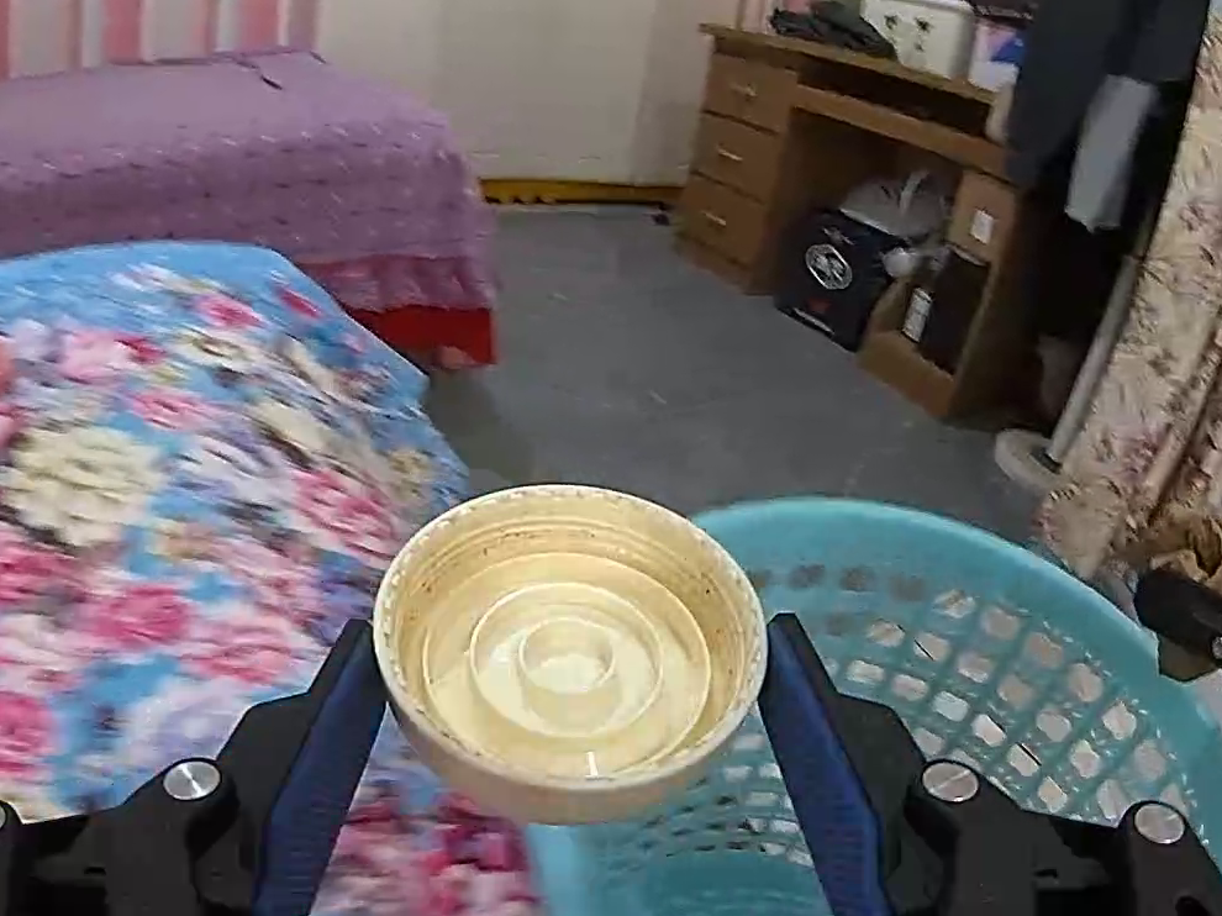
**Suppose a robot must pull the blue basket near 1000,647, not push it, so it ends up further off-centre in the image. Which side of the blue basket near 1000,647 should the gripper hold, right or left?
[a] left [b] right**
b

**If the blue basket near 1000,647 is the target, which direction of camera turn would correct the aim, right or left?
[a] right [b] left**
a

